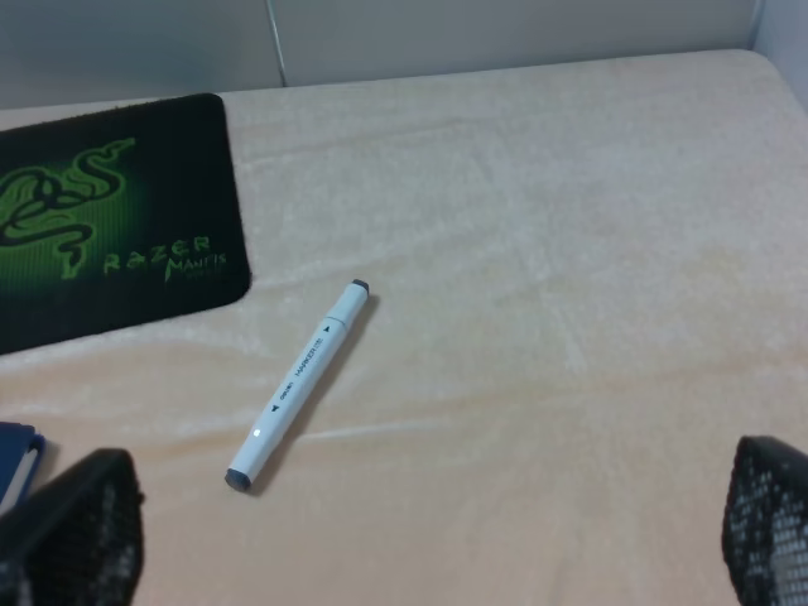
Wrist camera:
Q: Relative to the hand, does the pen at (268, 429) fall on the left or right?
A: left
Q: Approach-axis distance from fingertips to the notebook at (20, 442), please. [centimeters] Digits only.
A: 25.4
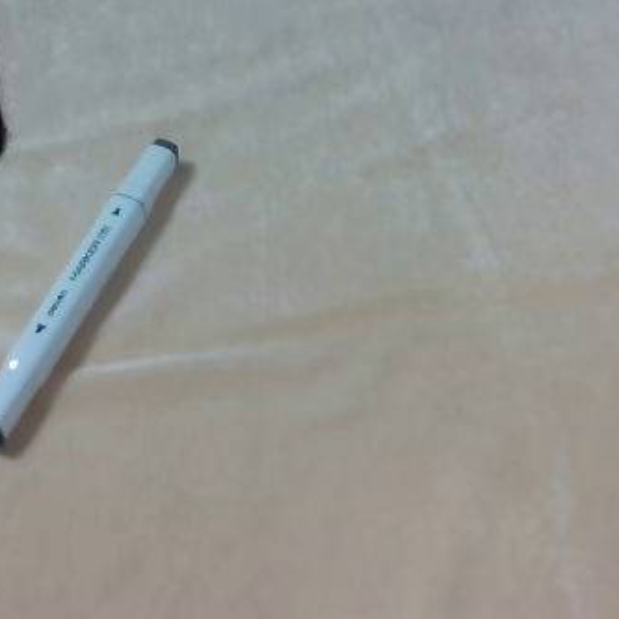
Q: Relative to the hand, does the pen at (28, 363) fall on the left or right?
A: left
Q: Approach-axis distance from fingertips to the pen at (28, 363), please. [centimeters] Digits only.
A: 25.1
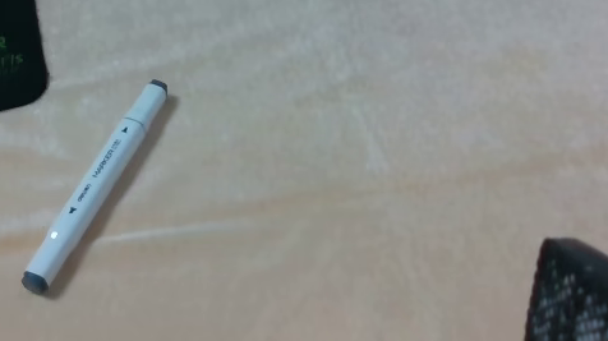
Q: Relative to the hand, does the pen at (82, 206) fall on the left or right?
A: left
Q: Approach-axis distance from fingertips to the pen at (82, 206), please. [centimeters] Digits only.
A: 26.5
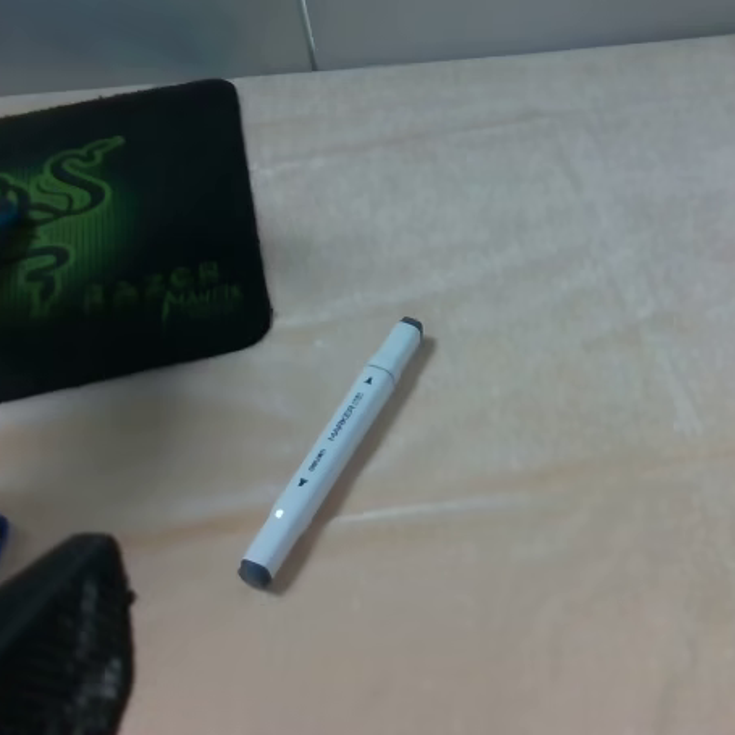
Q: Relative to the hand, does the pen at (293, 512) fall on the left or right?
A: left
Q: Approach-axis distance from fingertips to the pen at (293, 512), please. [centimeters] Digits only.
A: 25.1
